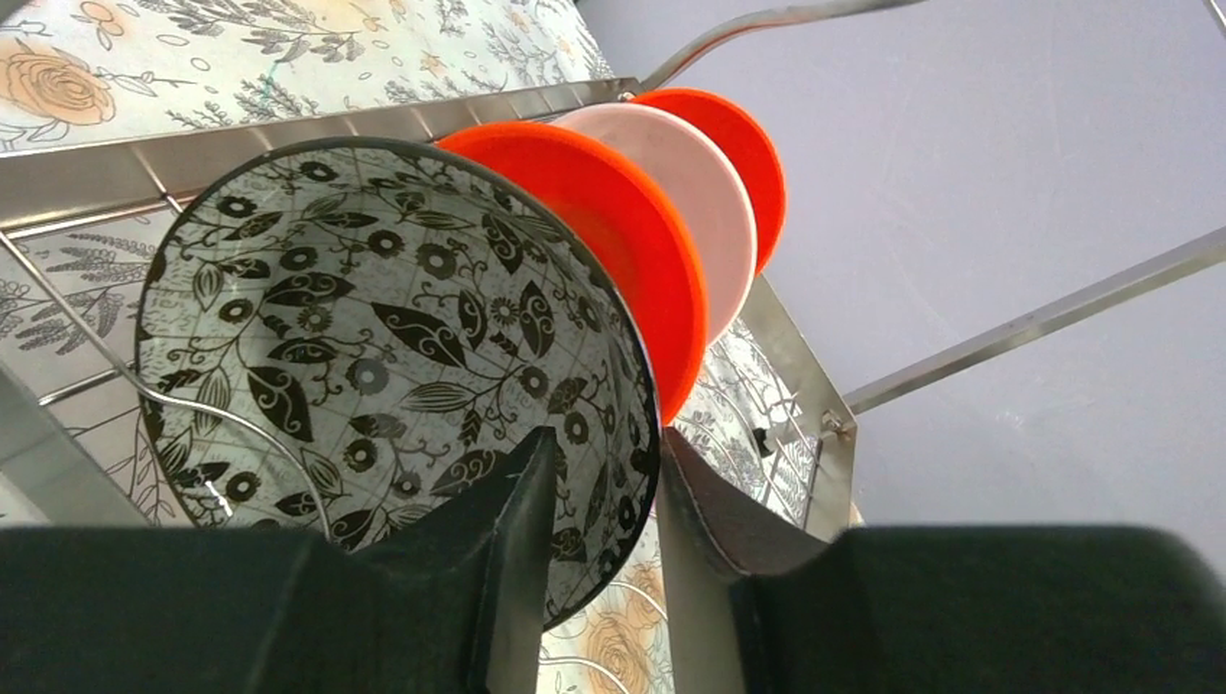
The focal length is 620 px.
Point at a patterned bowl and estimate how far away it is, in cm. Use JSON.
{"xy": [380, 307], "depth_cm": 16.8}
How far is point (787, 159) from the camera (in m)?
0.59
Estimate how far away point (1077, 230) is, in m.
0.51
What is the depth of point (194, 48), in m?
0.24
